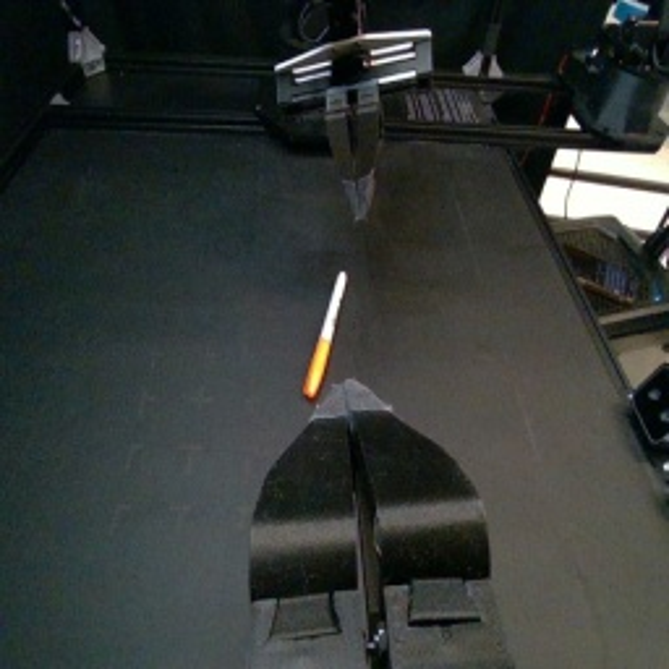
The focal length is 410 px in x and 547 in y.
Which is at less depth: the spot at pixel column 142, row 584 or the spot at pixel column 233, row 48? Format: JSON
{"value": "spot at pixel column 142, row 584"}
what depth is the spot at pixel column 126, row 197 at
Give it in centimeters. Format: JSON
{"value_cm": 53.6}
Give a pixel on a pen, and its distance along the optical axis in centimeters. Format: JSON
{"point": [325, 335], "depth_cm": 42.3}
